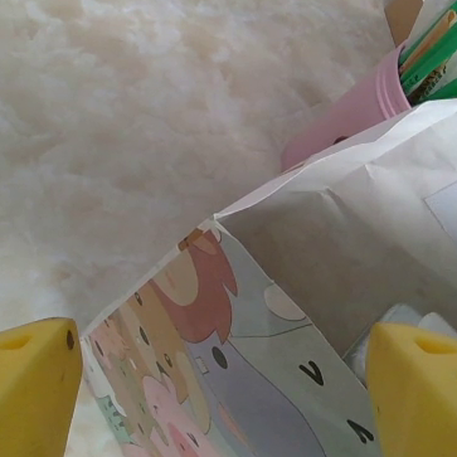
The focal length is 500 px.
How far am I from the pink holder @ column 375, row 100, measured at the fingertips? Round it. Around 29 cm
